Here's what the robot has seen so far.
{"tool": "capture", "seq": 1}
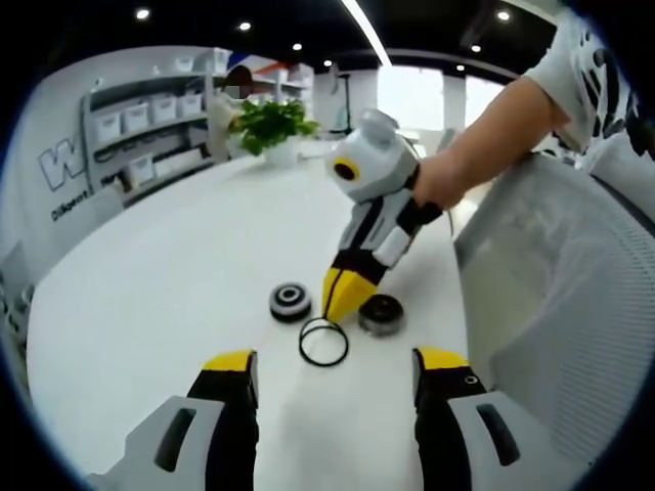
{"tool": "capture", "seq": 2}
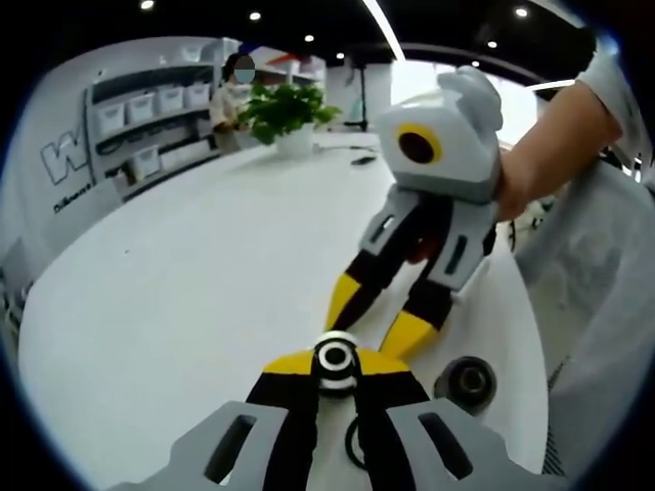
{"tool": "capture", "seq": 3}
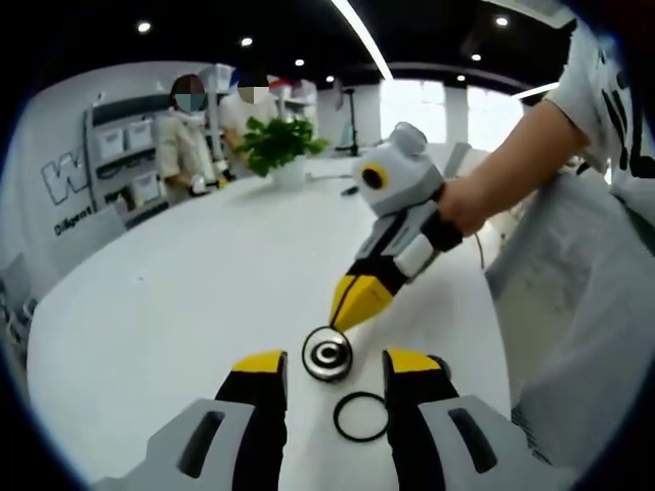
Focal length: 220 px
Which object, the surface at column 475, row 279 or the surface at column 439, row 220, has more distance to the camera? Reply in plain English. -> Of the surface at column 475, row 279 and the surface at column 439, row 220, the one sitting further away is the surface at column 475, row 279.
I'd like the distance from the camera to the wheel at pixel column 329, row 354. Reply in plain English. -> In camera coordinates, the wheel at pixel column 329, row 354 has a depth of 17.0 centimeters.
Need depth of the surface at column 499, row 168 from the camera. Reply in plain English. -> The picture puts the surface at column 499, row 168 at a depth of 17.5 centimeters.
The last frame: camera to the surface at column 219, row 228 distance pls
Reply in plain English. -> From the lens, the surface at column 219, row 228 is about 50.6 centimeters away.
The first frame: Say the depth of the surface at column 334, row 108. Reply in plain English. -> The estimated depth of the surface at column 334, row 108 from the camera is 412.8 centimeters.
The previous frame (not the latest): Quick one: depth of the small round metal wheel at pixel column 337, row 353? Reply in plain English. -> The range from the camera to the small round metal wheel at pixel column 337, row 353 is 12.6 centimeters.
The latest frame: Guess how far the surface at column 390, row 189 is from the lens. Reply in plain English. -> The surface at column 390, row 189 is at a depth of 19.3 centimeters.
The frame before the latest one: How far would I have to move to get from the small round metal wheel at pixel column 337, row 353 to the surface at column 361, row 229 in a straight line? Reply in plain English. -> The surface at column 361, row 229 lies at a distance from the small round metal wheel at pixel column 337, row 353 of about 18.5 centimeters.
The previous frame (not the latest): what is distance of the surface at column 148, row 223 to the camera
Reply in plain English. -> The depth of the surface at column 148, row 223 is 36.1 centimeters.
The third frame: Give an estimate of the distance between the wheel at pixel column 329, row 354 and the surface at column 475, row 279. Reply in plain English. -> The surface at column 475, row 279 lies at a distance from the wheel at pixel column 329, row 354 of about 23.3 centimeters.
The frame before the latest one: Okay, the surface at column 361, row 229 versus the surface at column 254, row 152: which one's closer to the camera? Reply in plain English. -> Looking at the surface at column 361, row 229 and the surface at column 254, row 152, what sits nearer the lens is the surface at column 361, row 229.
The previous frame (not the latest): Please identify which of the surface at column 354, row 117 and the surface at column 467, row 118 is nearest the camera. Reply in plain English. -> The surface at column 354, row 117 and the surface at column 467, row 118 differ in depth, and the closer of them is the surface at column 467, row 118.
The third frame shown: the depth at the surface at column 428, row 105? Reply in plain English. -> Relative to the camera, the surface at column 428, row 105 sits at a depth of 380.0 centimeters.
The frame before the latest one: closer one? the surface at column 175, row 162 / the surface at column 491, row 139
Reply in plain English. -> From the camera's viewpoint, the closer of the surface at column 175, row 162 and the surface at column 491, row 139 is the surface at column 491, row 139.
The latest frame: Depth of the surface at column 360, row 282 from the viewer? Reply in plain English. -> Measured from the camera, the surface at column 360, row 282 is 16.5 centimeters away.
